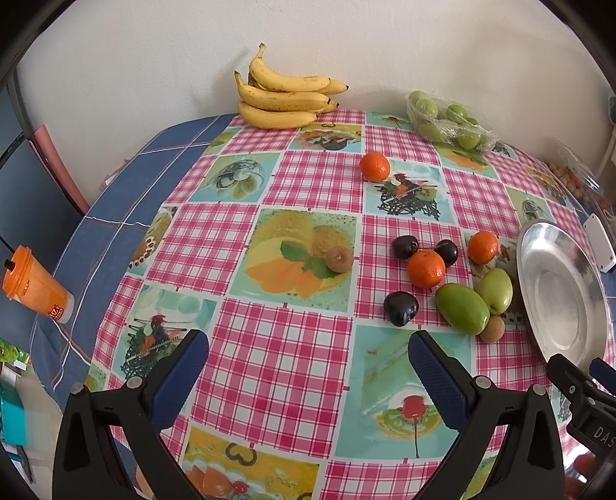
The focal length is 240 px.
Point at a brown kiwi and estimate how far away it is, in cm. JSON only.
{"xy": [338, 257], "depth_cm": 20.8}
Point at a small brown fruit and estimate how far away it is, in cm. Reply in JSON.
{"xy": [492, 332], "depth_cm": 15.5}
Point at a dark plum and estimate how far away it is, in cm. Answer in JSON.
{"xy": [400, 306], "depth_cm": 17.9}
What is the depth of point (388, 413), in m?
0.15
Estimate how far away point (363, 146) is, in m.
0.34
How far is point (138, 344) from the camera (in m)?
0.20
